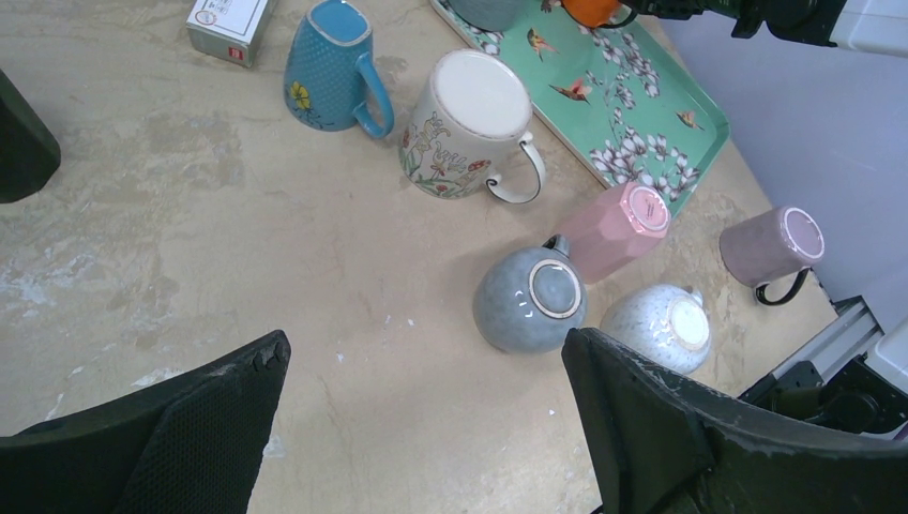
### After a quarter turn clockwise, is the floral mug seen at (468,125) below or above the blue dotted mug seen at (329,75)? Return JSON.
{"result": "below"}

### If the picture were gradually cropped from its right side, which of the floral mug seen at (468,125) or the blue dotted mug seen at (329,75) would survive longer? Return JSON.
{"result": "the blue dotted mug"}

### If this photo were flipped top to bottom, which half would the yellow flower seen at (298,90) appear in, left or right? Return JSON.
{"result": "left"}

